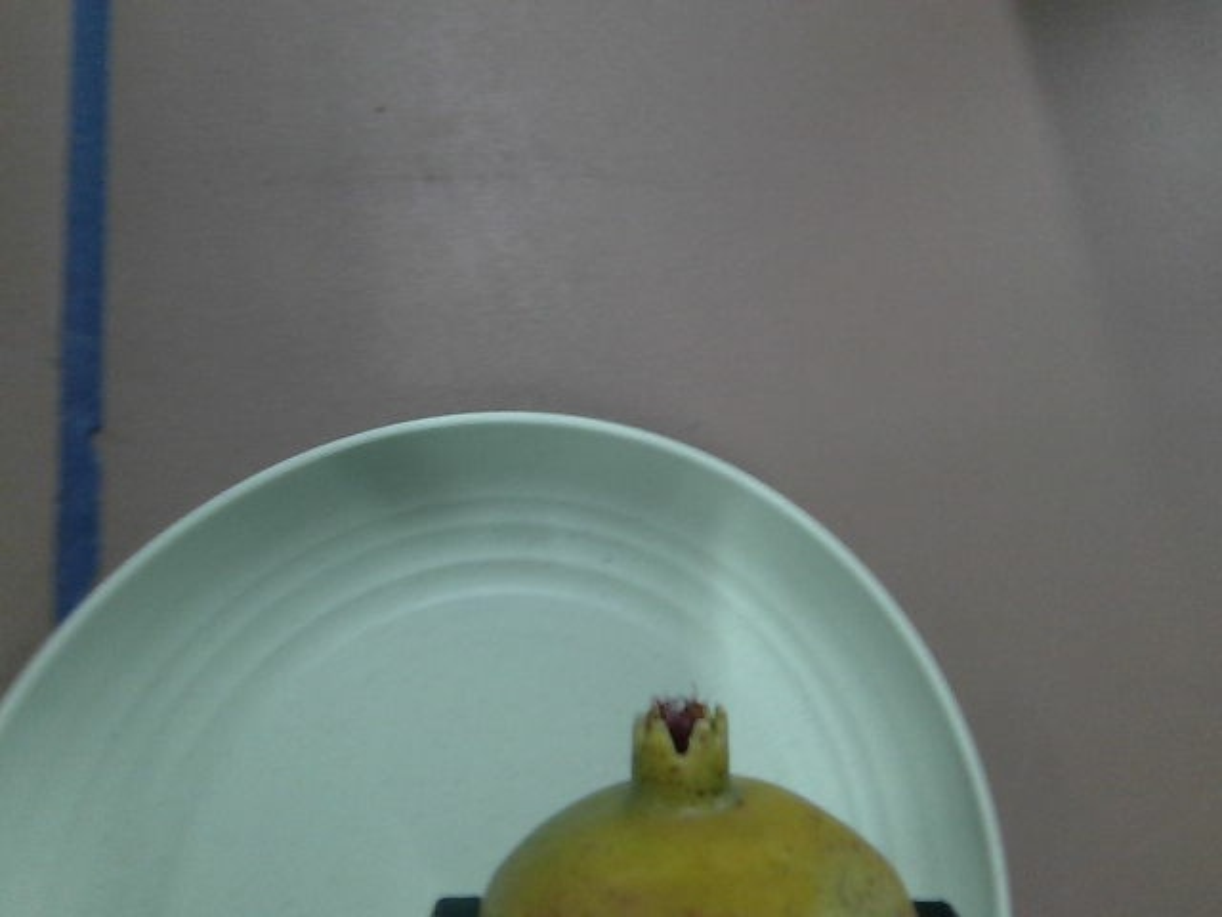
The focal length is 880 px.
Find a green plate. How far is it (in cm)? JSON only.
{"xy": [316, 707], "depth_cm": 20.3}
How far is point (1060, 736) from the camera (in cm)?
24.8
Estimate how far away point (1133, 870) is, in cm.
24.4
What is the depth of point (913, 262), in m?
0.272
